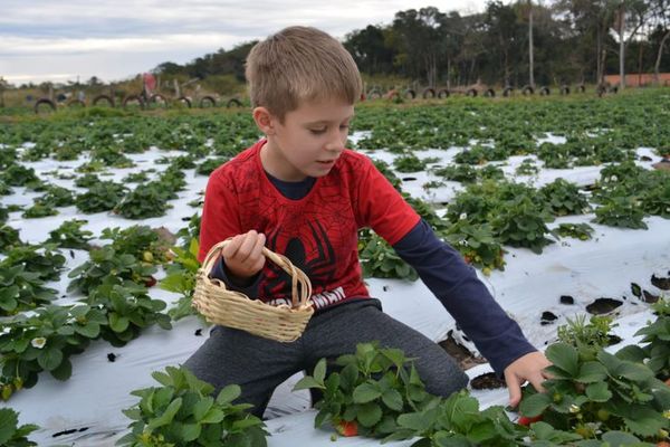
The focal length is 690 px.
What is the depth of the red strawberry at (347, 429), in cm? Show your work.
Edge pixels: (336, 428), (358, 428)
True size ≈ 6.7 cm
Apparent size = 358 - 336 = 22 px
Distance from the camera = focal length * true size / apparent size = 690 * 6.7 / 22 = 210.1 cm
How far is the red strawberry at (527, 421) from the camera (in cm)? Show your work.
Edge pixels: (517, 420), (540, 420)
True size ≈ 6.9 cm
Apparent size = 540 - 517 = 23 px
Distance from the camera = focal length * true size / apparent size = 690 * 6.9 / 23 = 207.0 cm
